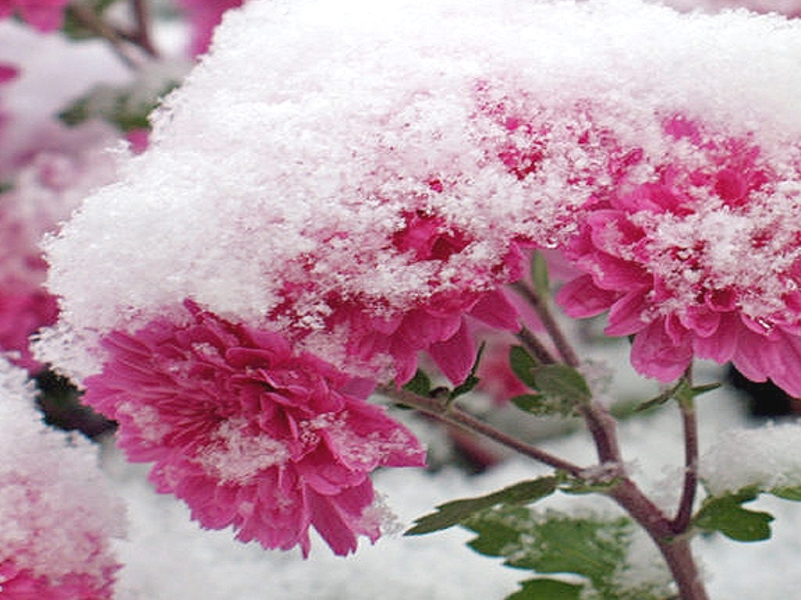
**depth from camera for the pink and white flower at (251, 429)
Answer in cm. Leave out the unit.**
27.4

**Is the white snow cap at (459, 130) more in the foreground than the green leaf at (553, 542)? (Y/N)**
Y

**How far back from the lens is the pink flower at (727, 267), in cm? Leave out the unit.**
26.9

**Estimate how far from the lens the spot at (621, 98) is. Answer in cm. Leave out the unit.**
28.0

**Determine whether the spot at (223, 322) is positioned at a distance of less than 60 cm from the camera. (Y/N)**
Y

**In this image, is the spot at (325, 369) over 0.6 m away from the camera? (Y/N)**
N

